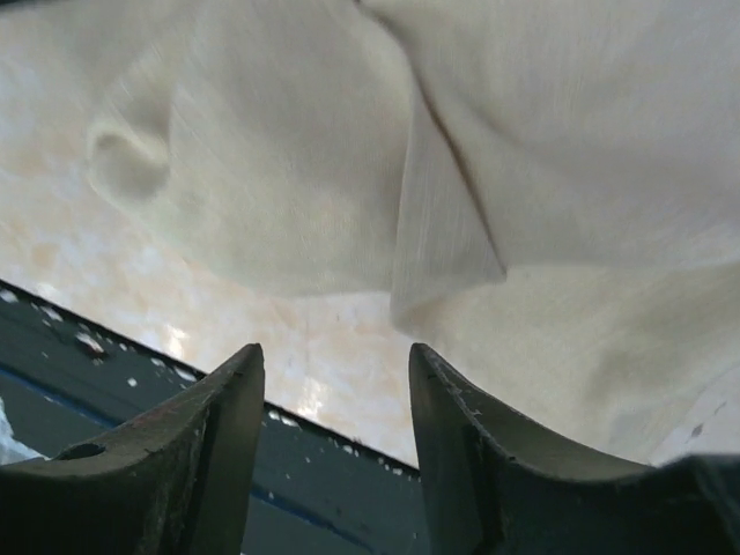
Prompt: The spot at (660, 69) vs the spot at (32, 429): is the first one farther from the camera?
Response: no

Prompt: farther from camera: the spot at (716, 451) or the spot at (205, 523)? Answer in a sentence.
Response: Between the spot at (716, 451) and the spot at (205, 523), the more distant from the lens is the spot at (716, 451).

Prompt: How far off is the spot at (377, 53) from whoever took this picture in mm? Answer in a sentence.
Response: The range from the camera to the spot at (377, 53) is 198 millimetres.

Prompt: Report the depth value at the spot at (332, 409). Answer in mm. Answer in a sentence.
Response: In camera coordinates, the spot at (332, 409) has a depth of 273 millimetres.

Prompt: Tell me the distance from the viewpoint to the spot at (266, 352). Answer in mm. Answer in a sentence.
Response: The camera is separated from the spot at (266, 352) by 270 millimetres.

